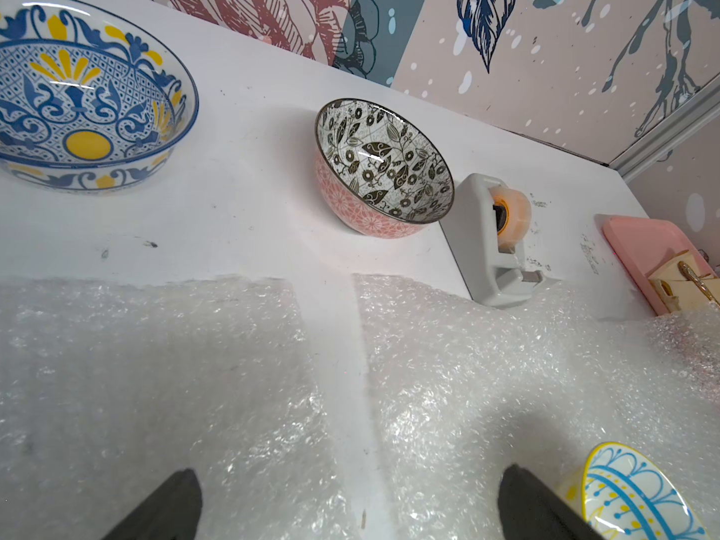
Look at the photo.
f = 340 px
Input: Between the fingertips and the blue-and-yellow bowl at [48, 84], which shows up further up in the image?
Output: The blue-and-yellow bowl at [48, 84] is further up in the image.
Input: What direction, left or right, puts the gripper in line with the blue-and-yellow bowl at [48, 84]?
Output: My answer: left.
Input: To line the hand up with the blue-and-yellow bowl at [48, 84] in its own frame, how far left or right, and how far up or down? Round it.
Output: Move 7 in left and 4 in up.
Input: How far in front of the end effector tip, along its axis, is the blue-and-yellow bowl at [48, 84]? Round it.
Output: About 7 in, forward only.
